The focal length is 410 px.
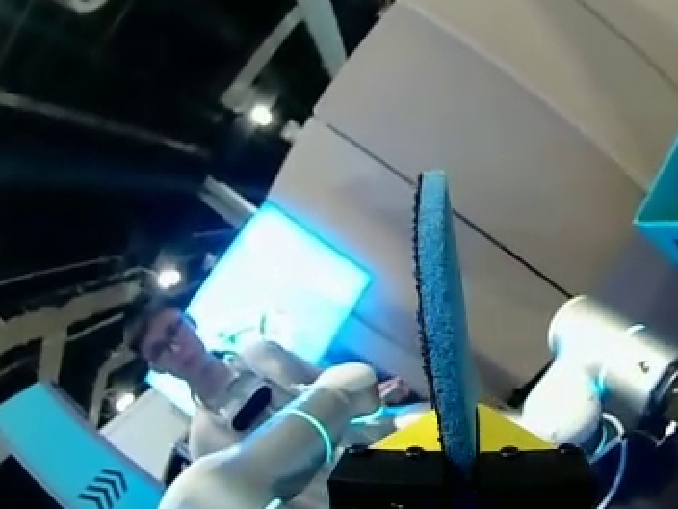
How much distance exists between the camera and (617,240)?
1.631m

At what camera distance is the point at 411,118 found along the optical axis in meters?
1.778

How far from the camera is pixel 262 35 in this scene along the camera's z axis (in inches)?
199.29

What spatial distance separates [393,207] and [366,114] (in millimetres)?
460

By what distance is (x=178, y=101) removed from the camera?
4.847 metres

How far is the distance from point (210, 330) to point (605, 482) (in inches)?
64.65

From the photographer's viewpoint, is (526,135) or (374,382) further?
(526,135)

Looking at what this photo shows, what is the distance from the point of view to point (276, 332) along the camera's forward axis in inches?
71.48

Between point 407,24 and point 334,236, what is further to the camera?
point 334,236

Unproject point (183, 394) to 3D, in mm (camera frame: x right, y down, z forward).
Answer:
(-688, 561, 1563)

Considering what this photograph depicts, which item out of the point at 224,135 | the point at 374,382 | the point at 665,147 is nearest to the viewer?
the point at 374,382

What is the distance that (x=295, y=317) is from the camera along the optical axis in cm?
184.3

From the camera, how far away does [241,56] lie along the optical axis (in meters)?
5.125

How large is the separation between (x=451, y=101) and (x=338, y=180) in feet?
2.147

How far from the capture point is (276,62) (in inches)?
218.08

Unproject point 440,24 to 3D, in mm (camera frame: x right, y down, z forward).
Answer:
(390, -1048, 1593)

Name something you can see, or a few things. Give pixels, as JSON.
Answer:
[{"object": "insole", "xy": [436, 303]}]

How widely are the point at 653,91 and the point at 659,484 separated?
6.954 ft
